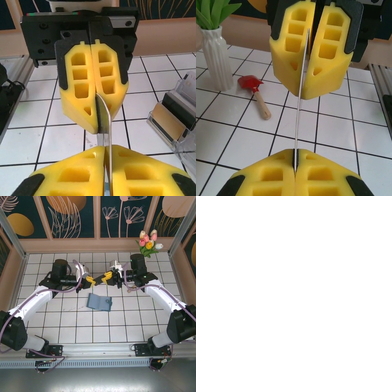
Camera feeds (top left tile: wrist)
By how much, and which way, is the tan card at x=166, y=124 off to the side of the gripper? (in m) Number only. Use signs: + is right. 0.134
What distance along the pointing axis separates the jaws from the tan card at x=166, y=124? (in m) Number only. 0.254
